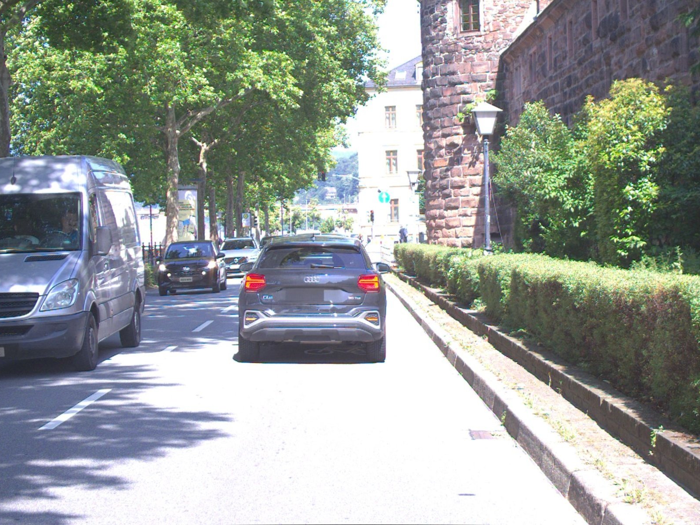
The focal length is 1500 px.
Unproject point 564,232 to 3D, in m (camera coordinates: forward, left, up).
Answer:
(40.58, -5.79, 0.81)

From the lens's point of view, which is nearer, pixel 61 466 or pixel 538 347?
pixel 61 466

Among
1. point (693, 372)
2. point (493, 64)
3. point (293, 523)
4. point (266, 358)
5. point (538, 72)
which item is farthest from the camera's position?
point (493, 64)

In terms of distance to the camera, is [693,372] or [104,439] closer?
[693,372]

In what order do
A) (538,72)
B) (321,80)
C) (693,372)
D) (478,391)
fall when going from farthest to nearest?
(321,80)
(538,72)
(478,391)
(693,372)

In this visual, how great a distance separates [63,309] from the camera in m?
16.8

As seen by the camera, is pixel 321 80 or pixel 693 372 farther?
pixel 321 80

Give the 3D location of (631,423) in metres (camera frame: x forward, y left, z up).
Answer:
(9.86, -1.86, -1.05)

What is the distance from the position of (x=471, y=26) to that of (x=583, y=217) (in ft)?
91.8

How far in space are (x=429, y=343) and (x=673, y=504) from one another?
43.1ft

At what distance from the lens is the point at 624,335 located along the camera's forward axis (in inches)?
447

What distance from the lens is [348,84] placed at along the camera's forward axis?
65706 mm

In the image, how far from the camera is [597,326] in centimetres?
1266

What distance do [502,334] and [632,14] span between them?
900 inches

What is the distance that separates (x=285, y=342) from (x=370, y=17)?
4867cm

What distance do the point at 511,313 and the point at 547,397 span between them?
6636 millimetres

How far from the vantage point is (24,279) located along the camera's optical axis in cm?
1689

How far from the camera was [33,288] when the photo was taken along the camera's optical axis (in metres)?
16.7

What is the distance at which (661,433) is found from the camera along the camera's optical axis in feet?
29.5

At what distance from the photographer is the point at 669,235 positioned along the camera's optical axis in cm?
3002

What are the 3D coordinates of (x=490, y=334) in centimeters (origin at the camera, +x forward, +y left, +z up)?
(2004, -188, -95)

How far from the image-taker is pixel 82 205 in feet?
61.9

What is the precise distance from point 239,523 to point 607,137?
904 inches
